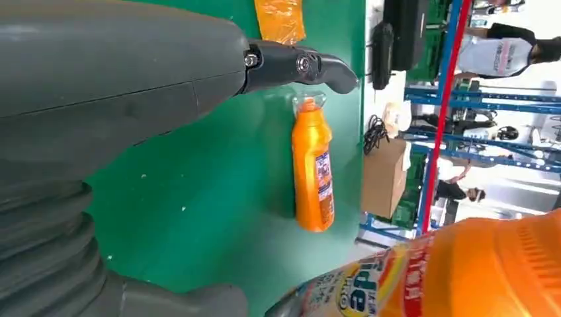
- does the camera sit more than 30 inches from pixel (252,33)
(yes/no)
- no
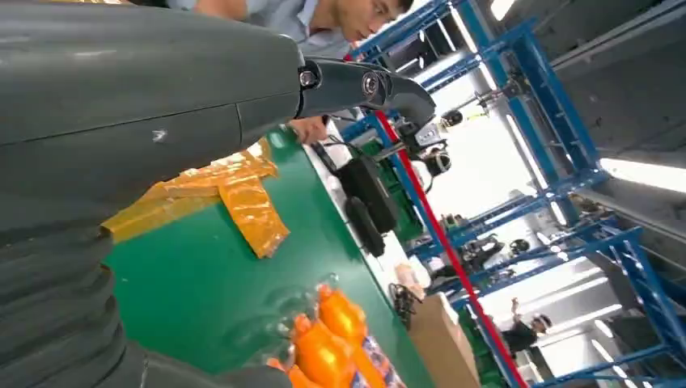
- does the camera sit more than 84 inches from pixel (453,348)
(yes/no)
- no
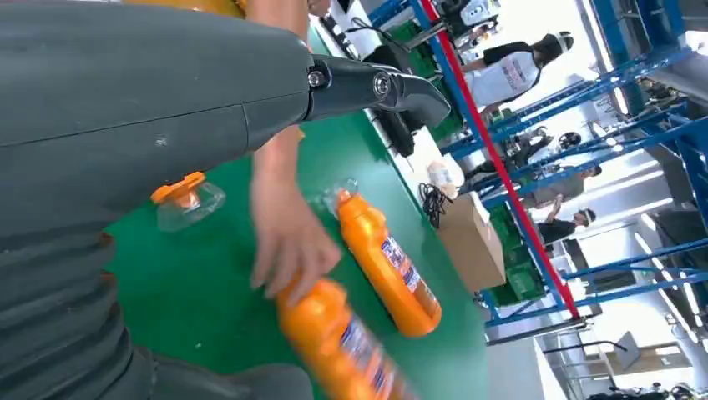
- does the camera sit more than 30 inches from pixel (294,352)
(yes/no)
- no
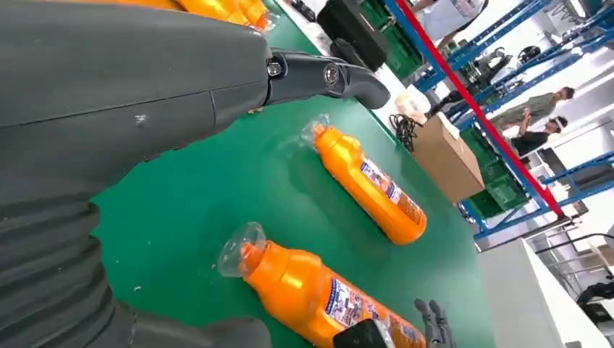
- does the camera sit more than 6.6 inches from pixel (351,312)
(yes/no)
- yes
